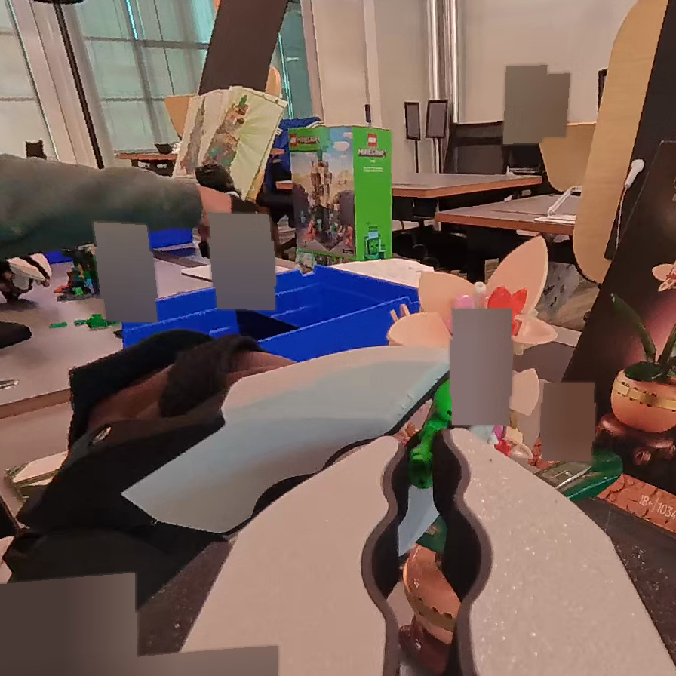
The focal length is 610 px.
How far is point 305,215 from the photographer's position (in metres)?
1.303

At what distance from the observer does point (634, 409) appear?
413 millimetres

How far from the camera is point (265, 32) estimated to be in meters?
1.319

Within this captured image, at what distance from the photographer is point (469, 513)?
94 millimetres

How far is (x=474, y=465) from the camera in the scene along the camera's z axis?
108mm

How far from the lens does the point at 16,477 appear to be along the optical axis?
0.594 meters

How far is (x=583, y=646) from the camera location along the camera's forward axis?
0.216 feet

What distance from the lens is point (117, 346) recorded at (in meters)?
0.966

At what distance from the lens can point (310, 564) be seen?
0.280 ft
